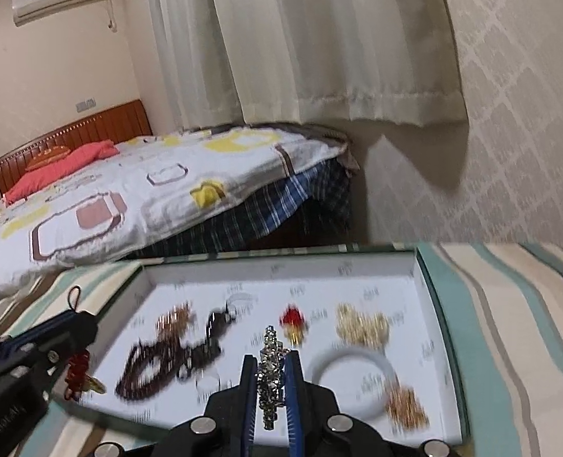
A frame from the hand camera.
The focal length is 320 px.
Question: what depth is the spot at pixel [388, 371] at
Spell it out.
Answer: Twenty centimetres

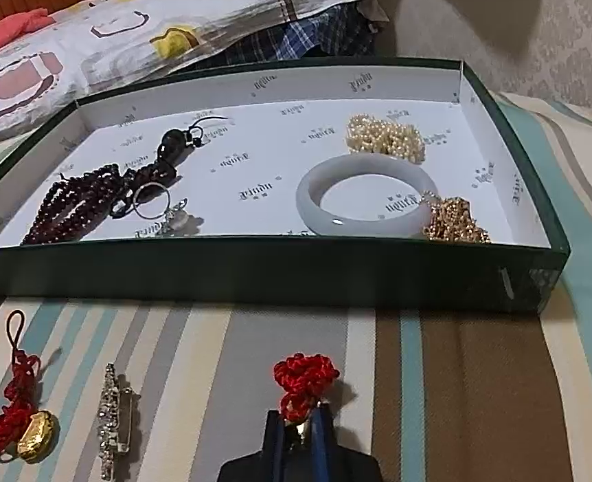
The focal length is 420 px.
Question: what depth is the spot at pixel [277, 448] at
Spell it out.
Answer: Nine centimetres

